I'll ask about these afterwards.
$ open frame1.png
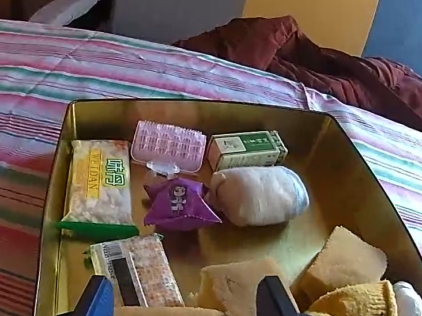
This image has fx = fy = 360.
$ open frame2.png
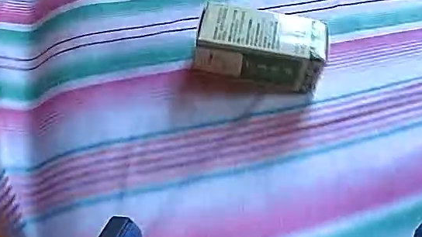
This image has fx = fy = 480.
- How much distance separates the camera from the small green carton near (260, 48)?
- 0.254 m
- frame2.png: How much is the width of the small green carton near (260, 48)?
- 0.042 m
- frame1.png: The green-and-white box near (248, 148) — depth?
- 0.327 m
